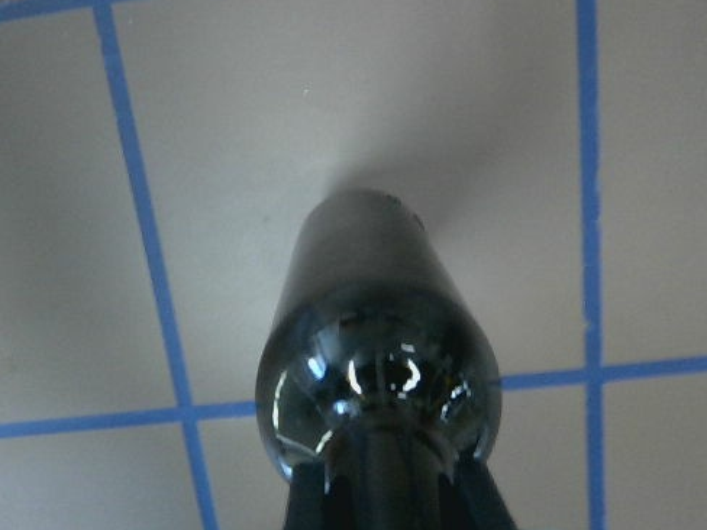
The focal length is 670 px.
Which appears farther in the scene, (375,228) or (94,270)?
(94,270)

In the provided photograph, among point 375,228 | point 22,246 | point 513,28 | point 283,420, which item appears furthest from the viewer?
point 22,246

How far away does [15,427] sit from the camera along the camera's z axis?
0.419 m

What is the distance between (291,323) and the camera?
0.188 metres

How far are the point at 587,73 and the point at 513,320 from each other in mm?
137

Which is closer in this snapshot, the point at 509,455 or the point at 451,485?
the point at 451,485

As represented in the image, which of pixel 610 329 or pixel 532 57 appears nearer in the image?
pixel 532 57

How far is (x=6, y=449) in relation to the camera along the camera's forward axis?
424mm

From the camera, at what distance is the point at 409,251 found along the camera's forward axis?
0.758 feet

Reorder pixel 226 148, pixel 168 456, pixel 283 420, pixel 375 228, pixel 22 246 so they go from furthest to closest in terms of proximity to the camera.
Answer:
pixel 168 456 → pixel 22 246 → pixel 226 148 → pixel 375 228 → pixel 283 420

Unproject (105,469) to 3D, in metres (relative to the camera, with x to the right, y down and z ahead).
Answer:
(-0.157, 0.130, 0.424)

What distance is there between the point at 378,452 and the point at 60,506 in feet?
1.216

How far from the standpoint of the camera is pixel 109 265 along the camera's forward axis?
1.253 ft

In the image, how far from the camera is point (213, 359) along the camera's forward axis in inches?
15.61

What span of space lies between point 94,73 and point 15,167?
72 mm

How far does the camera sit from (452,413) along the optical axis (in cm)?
17.1

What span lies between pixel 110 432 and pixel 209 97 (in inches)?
8.52

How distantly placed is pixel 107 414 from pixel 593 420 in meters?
0.291

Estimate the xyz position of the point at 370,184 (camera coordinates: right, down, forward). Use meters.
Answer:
(0.009, -0.043, 0.359)

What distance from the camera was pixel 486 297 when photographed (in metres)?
0.375

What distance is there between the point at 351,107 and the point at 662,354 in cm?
22.1

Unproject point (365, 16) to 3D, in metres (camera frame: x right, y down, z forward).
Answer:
(0.006, -0.125, 0.333)

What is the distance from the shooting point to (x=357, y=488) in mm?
135
